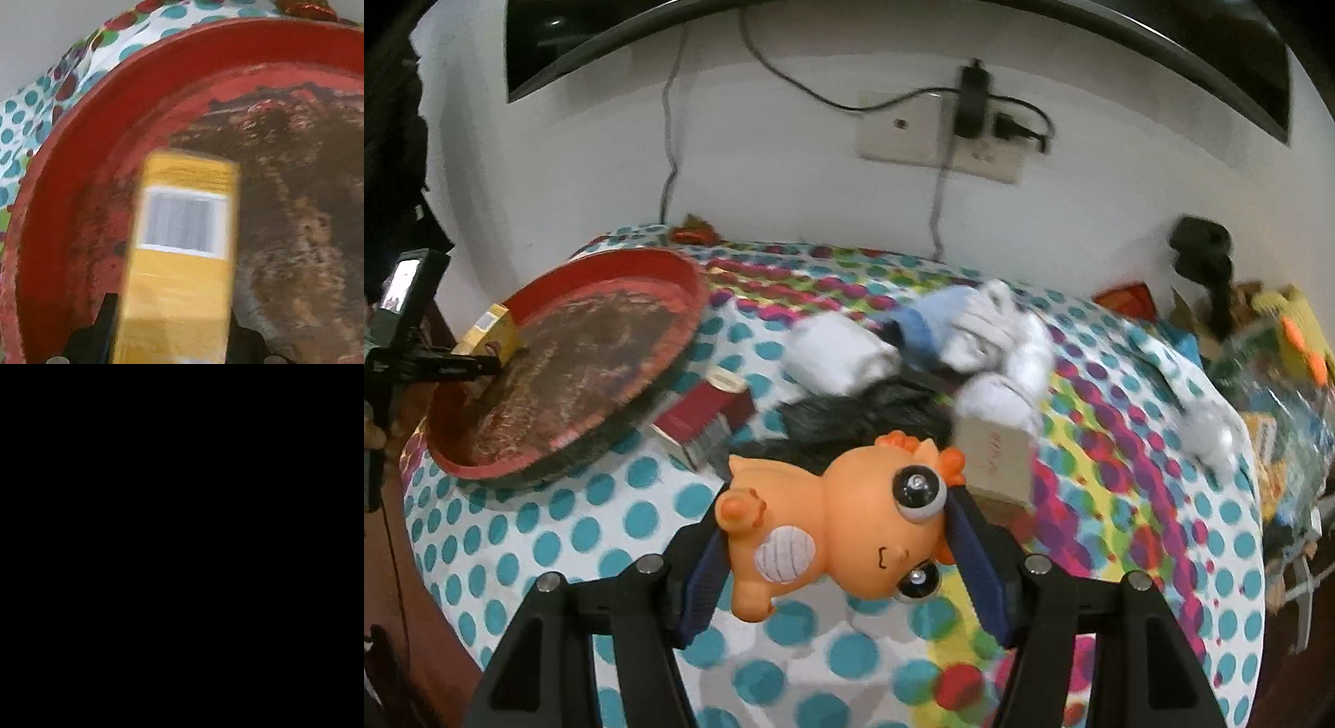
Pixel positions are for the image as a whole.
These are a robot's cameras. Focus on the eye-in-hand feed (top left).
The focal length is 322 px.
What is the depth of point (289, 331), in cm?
12.6
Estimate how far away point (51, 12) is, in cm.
32.1
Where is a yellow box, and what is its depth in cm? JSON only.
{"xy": [176, 290], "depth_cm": 8.7}
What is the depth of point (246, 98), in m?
0.199
